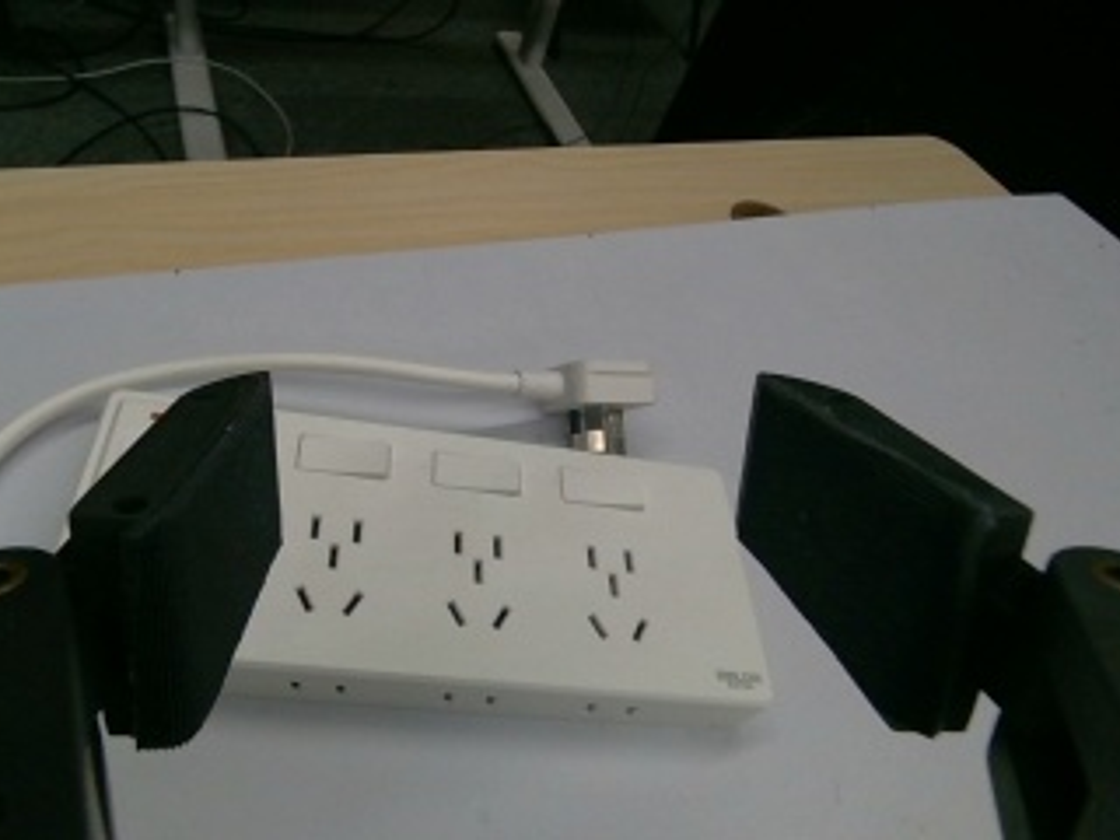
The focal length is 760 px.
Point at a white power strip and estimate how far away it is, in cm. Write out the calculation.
Position in the image: (505, 579)
Endpoints: (497, 710), (517, 445)
Size in pixels = √((517 − 497)² + (710 − 445)²) = 266 px
Real size ≈ 8.6 cm
Distance from the camera = focal length × real size / size in pixels = 760 × 8.6 / 266 = 24.6 cm
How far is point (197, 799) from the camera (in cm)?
20.0
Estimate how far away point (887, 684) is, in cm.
8.2
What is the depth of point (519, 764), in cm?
22.3
